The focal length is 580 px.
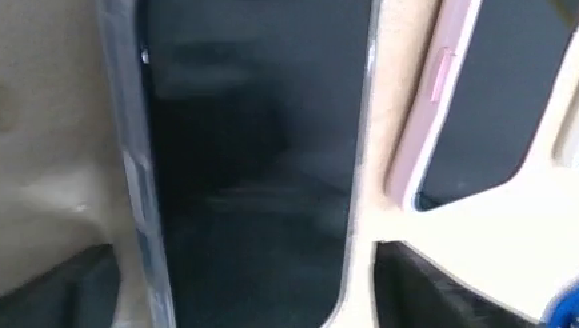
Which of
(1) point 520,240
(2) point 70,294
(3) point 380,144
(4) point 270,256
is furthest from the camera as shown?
(1) point 520,240

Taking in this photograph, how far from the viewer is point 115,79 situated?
0.116m

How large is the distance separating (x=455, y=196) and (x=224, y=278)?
3.93 inches

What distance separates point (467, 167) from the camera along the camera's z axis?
212 mm

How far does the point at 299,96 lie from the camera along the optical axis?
143 millimetres

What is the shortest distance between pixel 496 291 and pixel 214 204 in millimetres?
239

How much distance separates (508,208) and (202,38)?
0.698 ft

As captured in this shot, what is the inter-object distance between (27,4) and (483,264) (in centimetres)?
25.8

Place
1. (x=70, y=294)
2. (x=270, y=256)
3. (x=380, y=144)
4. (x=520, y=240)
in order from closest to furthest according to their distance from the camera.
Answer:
(x=70, y=294), (x=270, y=256), (x=380, y=144), (x=520, y=240)

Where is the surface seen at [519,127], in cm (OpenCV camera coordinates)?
(8.8, -1.4, 22.0)

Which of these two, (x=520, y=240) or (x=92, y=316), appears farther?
(x=520, y=240)

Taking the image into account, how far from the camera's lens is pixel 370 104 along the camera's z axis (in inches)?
6.55

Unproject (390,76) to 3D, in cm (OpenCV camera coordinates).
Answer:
(3.1, -2.7, 18.0)

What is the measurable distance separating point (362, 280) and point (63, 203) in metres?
0.135

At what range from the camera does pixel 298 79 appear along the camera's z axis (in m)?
0.141

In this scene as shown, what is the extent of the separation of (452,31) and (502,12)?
1.8 cm

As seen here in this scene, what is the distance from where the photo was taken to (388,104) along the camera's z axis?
18.7cm

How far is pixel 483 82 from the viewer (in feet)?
0.624

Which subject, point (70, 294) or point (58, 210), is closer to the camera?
point (70, 294)

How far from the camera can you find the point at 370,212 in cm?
21.2

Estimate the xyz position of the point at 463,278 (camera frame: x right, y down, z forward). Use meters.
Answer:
(0.088, 0.058, 0.294)

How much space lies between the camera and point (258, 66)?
0.131 m

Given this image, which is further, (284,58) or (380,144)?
(380,144)
